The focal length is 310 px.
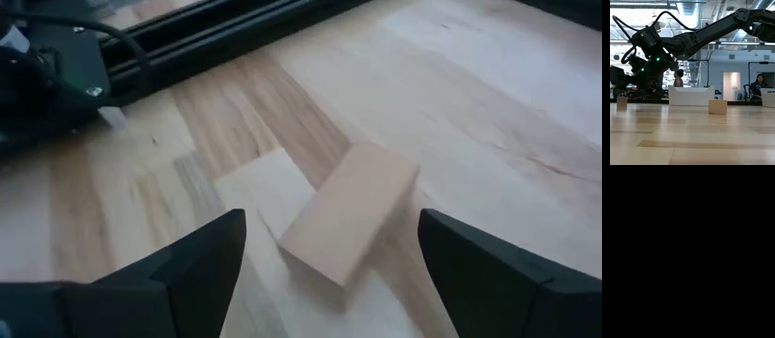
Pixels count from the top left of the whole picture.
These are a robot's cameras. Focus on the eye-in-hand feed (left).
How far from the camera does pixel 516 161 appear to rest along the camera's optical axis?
0.154 m

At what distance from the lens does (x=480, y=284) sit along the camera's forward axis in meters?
0.074

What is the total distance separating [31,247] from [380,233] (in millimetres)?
180

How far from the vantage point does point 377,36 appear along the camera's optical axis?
0.241 metres

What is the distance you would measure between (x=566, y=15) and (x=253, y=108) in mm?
237

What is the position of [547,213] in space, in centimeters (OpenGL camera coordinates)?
(10.9, -1.9, -13.5)

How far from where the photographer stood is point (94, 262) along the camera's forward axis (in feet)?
0.492

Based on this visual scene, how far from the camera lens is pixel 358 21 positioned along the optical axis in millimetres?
258

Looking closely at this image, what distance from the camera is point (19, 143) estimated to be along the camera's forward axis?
190 millimetres

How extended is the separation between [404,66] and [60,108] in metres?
0.231

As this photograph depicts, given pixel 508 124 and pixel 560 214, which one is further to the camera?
pixel 508 124

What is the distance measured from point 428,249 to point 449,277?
1.3 centimetres

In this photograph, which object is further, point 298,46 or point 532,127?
point 298,46

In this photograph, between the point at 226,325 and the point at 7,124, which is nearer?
the point at 226,325

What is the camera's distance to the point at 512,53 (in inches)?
8.14

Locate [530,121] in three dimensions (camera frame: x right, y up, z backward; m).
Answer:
(0.125, 0.027, -0.169)

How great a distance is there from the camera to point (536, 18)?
0.748 ft
